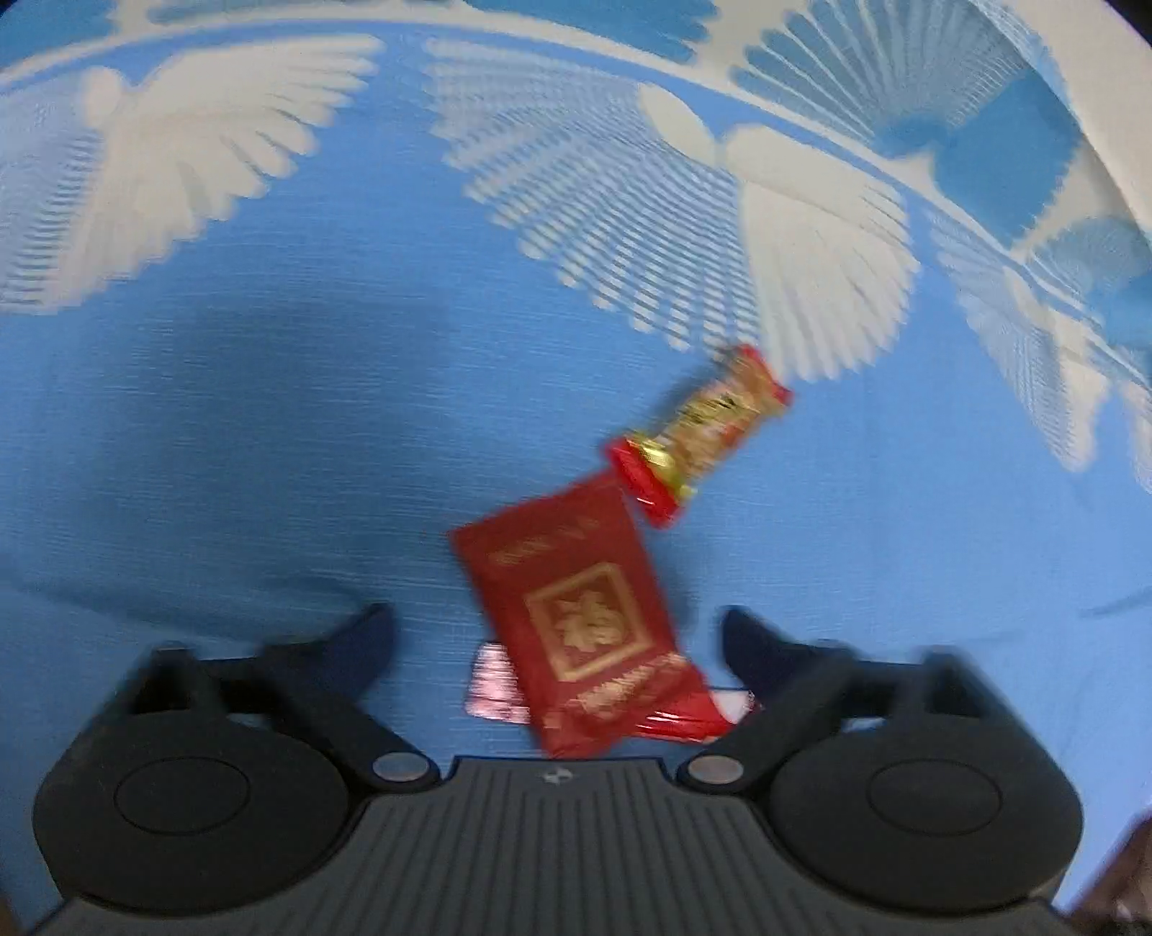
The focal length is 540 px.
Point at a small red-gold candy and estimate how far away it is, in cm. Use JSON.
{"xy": [662, 466], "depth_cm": 16.5}
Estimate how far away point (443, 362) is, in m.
0.160
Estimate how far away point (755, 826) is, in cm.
4.8
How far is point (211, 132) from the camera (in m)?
0.149
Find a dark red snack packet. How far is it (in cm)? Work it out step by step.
Location: (561, 573)
Opposite edges: (507, 649), (658, 587)
Size in the image = sqrt((658 - 507)^2 + (649 - 587)^2) = 163 px
True size: about 4.8 cm
Distance = focal length * true size / size in the image = 540 * 4.8 / 163 = 15.9 cm
